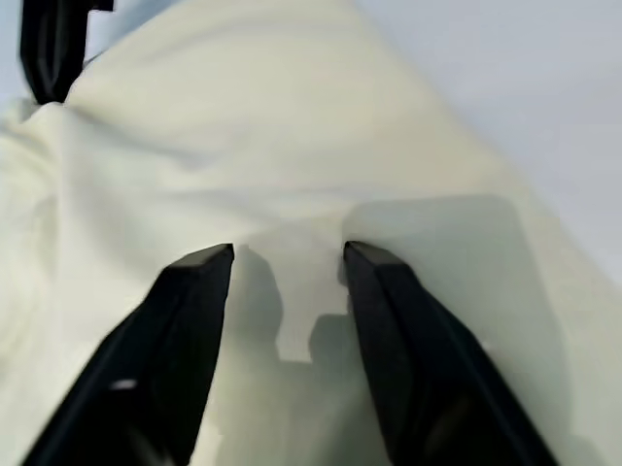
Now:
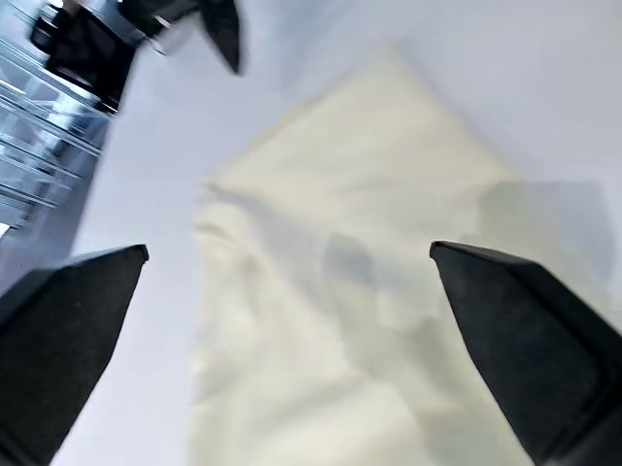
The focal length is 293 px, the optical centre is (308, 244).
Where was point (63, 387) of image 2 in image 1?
on the gripper
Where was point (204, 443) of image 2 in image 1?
out of view
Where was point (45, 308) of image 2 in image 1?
on the gripper
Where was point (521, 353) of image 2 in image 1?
on the gripper
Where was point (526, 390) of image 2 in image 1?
on the gripper
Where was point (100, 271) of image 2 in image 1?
on the gripper
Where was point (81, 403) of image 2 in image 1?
on the gripper
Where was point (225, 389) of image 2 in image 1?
out of view
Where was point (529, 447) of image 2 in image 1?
on the gripper
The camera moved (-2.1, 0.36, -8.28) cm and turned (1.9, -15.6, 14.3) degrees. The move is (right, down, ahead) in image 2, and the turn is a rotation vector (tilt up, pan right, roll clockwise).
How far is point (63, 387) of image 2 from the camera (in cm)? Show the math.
In image 1: it moves with the camera, so can't triangulate
Depth ~ 6.1 cm
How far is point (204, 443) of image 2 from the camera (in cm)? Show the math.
In image 1: out of view, so can't triangulate
Depth ~ 21.6 cm
